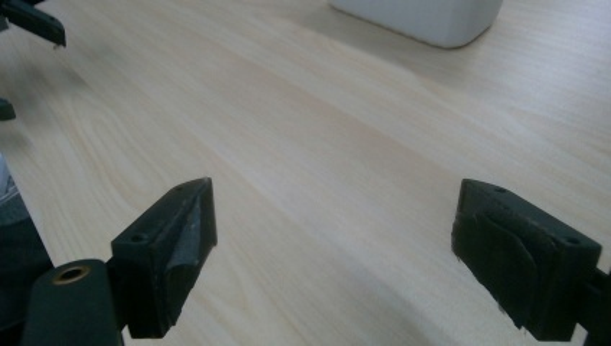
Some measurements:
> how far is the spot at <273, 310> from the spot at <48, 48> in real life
Roughly 37.5 cm
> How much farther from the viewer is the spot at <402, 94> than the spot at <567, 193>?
Roughly 5.7 cm
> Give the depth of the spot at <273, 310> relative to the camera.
Roughly 15.0 cm
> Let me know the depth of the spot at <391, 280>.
Roughly 15.1 cm
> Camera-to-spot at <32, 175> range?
Roughly 22.8 cm
